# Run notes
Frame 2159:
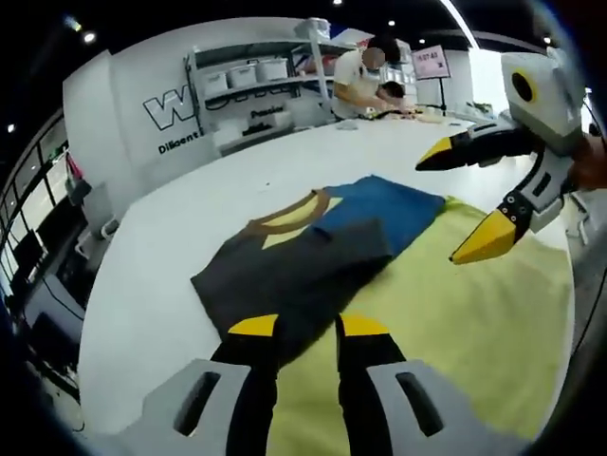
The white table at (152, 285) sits 21.6 centimetres from the camera.
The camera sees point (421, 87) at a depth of 336.0 centimetres.
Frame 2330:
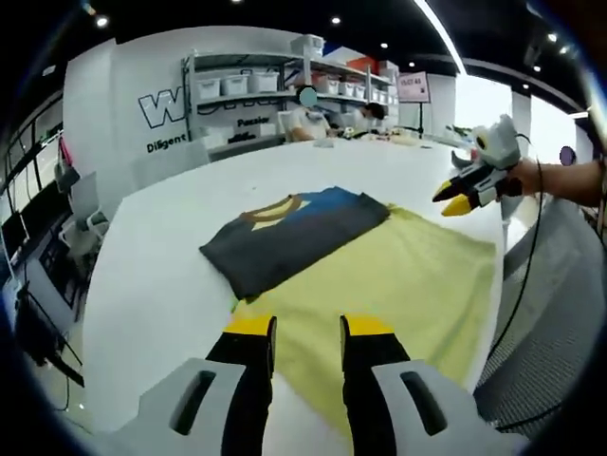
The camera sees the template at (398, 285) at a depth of 22.3 centimetres.
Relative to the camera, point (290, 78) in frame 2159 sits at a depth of 182.6 centimetres.
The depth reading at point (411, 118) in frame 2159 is 111.3 centimetres.
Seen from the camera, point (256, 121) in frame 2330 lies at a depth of 263.8 centimetres.
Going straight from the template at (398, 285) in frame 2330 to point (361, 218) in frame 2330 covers 15.8 centimetres.
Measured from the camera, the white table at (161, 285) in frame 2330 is 23.3 centimetres away.
